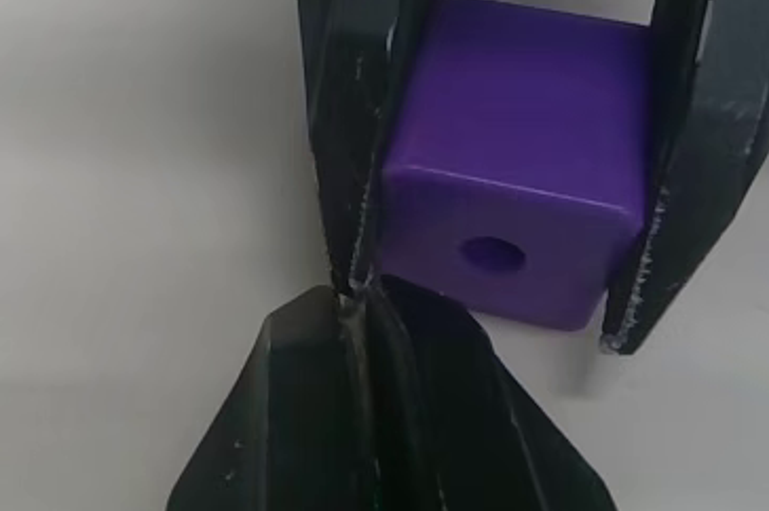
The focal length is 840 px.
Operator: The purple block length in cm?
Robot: 4 centimeters
